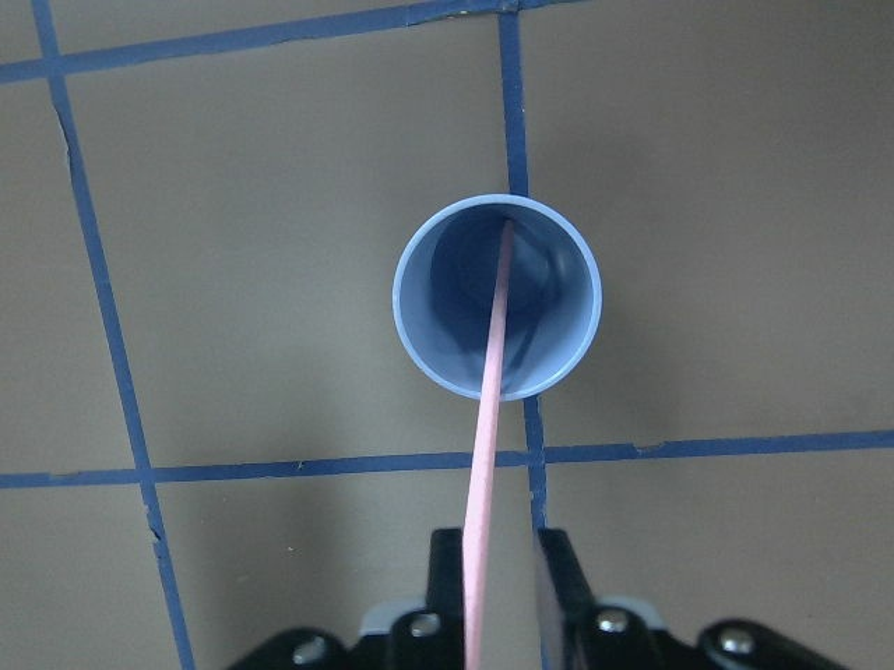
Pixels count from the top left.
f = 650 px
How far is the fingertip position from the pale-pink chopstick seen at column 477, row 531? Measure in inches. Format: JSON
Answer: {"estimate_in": 0.4}
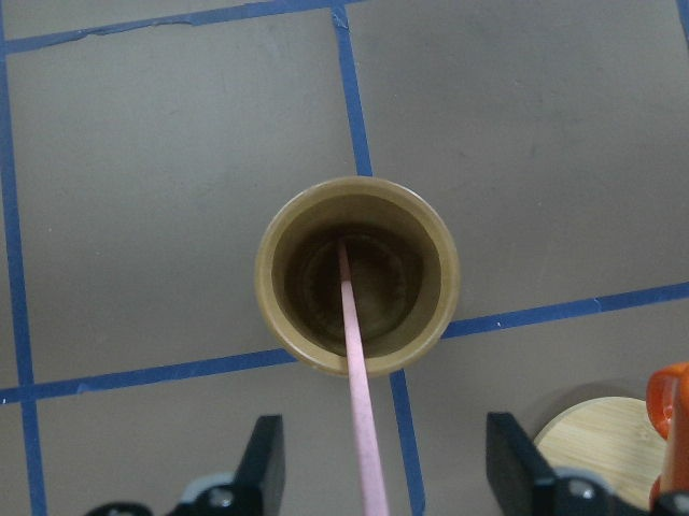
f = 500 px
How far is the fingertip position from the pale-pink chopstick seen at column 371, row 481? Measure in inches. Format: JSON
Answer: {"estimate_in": 0.7}
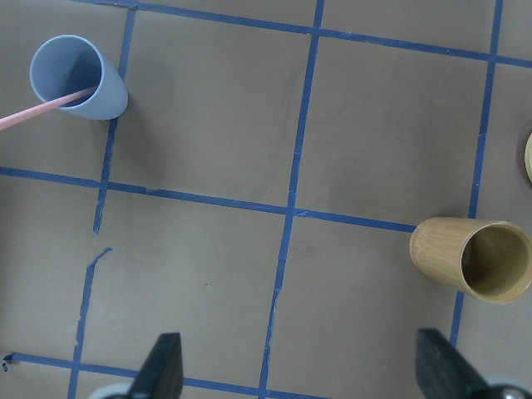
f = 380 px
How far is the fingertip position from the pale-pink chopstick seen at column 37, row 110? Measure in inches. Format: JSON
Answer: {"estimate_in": 13.7}
